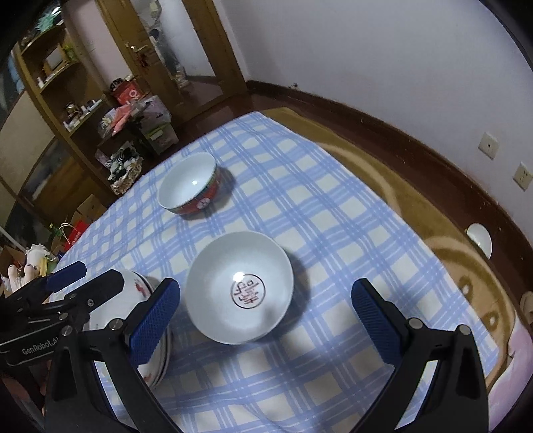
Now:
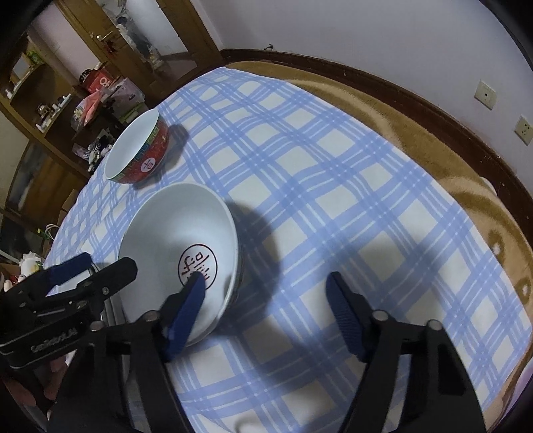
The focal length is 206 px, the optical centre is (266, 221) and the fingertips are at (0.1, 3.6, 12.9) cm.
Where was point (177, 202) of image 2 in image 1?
[241, 244]
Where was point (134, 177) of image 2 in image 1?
[188, 210]
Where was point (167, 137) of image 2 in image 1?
[219, 181]
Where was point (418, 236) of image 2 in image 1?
[403, 279]
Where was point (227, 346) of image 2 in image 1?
[266, 348]
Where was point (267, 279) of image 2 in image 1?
[300, 302]
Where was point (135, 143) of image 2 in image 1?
[188, 180]
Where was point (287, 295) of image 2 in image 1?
[313, 312]
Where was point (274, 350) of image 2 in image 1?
[301, 350]
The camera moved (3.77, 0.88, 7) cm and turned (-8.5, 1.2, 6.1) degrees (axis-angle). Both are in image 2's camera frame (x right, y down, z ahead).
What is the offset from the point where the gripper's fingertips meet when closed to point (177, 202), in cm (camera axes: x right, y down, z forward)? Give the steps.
Match in image 1: (241, 244)
Lens distortion: too large to triangulate
Estimated depth ≈ 14.9 cm
Right of the camera ≈ -6.9 cm
Down from the camera ≈ -1.5 cm
Offset = (right, down, depth) − fingertips = (-6.9, -1.5, 14.9) − (0.1, 3.6, 12.9) = (-7.0, -5.1, 2.0) cm
Between the fingers? no
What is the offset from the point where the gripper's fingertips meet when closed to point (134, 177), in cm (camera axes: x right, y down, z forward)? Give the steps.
Match in image 1: (188, 210)
Lens distortion: too large to triangulate
Estimated depth ≈ 20.6 cm
Right of the camera ≈ -15.8 cm
Down from the camera ≈ -5.3 cm
Offset = (right, down, depth) − fingertips = (-15.8, -5.3, 20.6) − (0.1, 3.6, 12.9) = (-15.9, -8.9, 7.7) cm
Between the fingers? no
